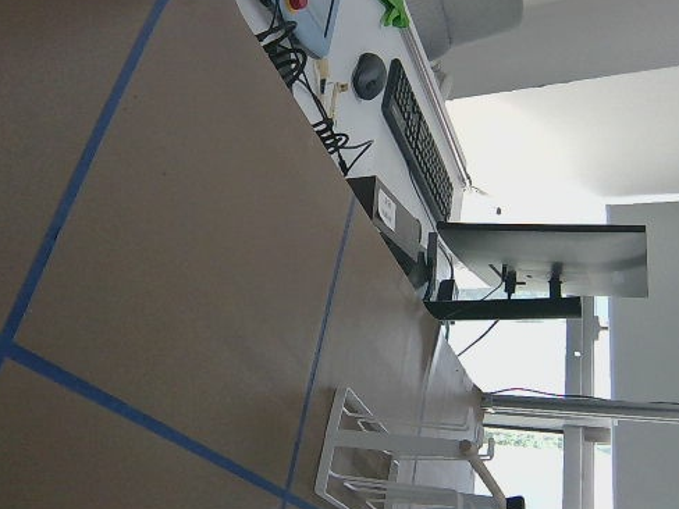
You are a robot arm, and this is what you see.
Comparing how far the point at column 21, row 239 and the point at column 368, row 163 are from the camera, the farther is the point at column 368, row 163.
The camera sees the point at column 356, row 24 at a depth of 117 cm.
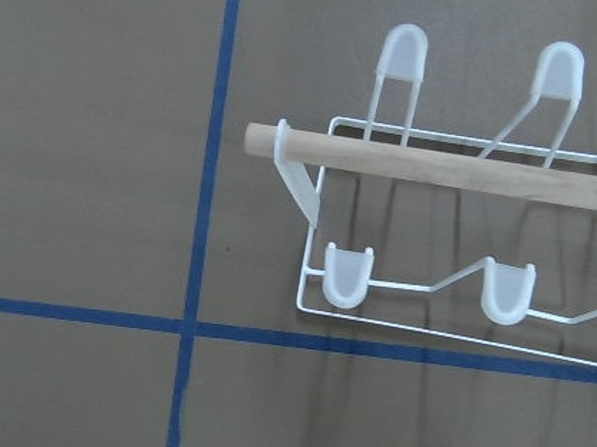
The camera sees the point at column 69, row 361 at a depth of 46 cm.
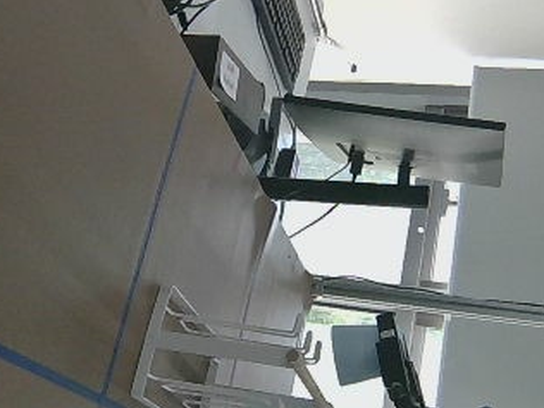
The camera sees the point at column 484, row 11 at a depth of 272 cm.
